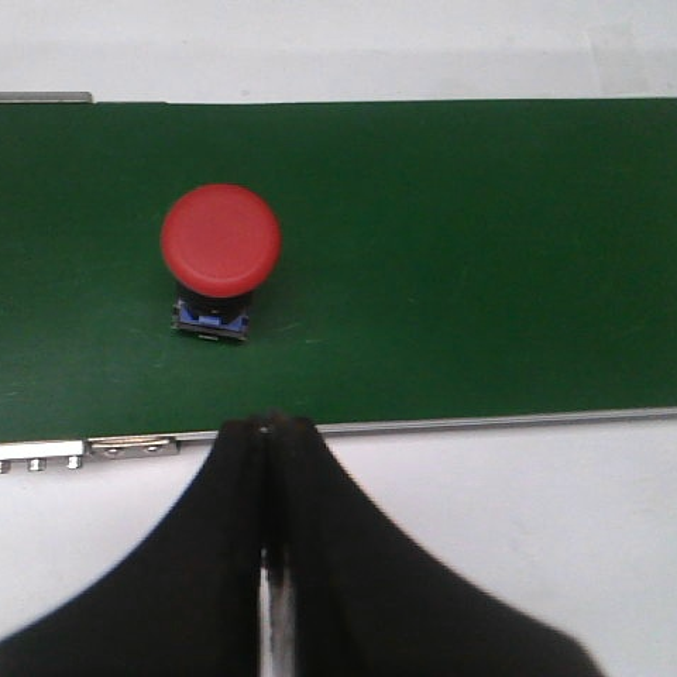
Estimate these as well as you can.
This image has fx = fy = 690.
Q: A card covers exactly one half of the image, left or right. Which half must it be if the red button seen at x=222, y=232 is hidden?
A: Left
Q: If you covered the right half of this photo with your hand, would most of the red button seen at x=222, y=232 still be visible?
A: Yes
